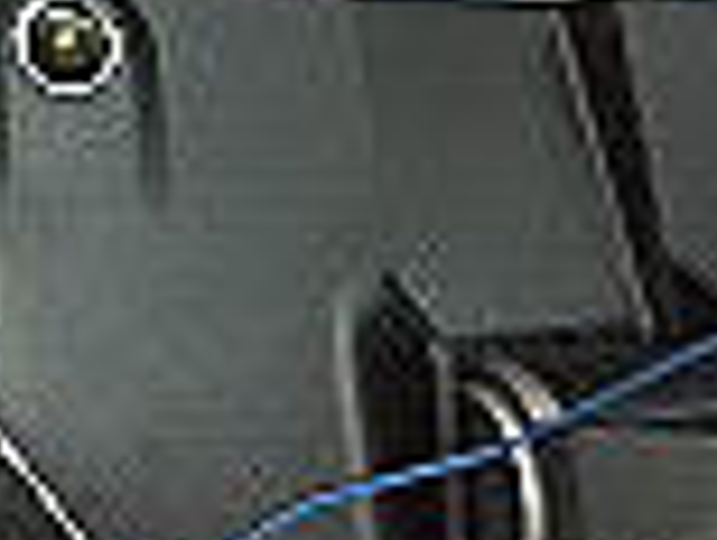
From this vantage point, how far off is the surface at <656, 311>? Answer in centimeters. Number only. 58.1
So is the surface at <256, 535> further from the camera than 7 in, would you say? Yep.
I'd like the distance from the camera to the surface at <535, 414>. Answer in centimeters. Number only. 39.8
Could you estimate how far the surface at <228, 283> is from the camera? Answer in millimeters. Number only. 439
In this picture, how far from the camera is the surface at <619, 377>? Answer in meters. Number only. 0.435
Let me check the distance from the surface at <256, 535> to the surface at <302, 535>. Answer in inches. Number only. 1.0
